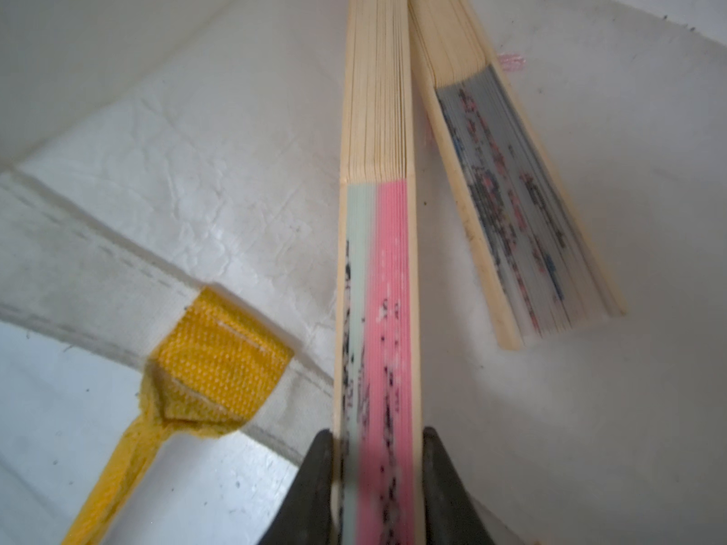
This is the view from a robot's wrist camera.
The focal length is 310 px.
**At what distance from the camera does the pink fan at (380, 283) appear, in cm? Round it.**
9

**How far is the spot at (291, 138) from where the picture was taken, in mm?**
129

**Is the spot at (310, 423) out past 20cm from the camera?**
no

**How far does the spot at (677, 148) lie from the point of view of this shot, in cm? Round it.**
13

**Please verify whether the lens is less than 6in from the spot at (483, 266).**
yes

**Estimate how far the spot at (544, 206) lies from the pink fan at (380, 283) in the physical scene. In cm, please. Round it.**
7

